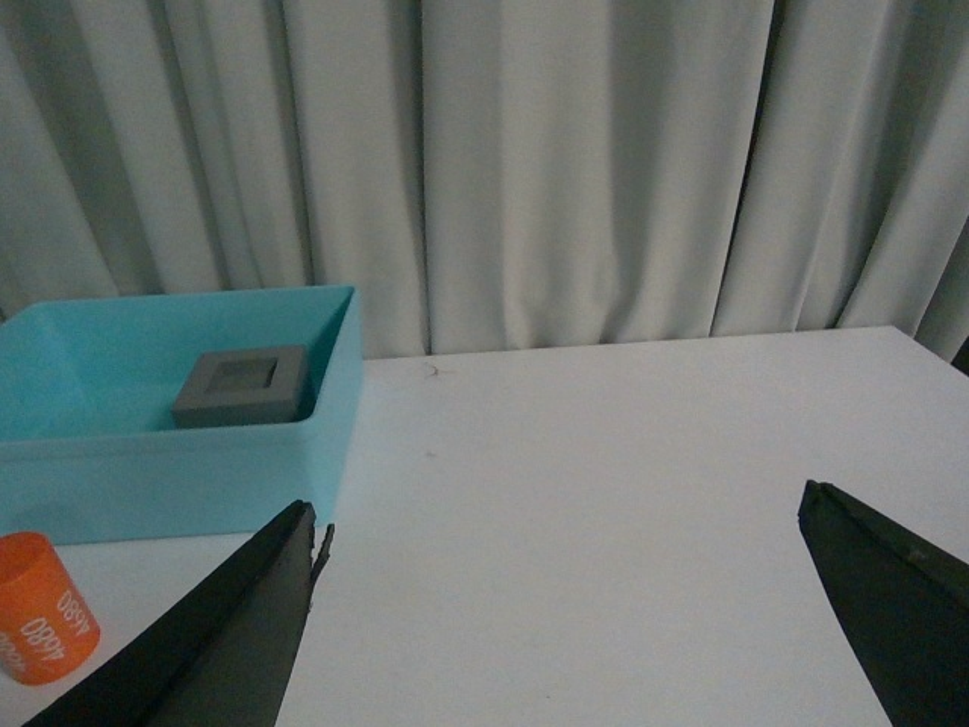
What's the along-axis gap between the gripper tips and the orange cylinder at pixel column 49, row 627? approx. 5.7 inches
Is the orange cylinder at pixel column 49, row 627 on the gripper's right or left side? left
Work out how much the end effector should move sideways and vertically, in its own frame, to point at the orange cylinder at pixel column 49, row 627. 10.1 inches to the left, 9.0 inches down
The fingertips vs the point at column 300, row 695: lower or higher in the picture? higher
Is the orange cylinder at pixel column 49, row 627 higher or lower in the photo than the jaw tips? lower
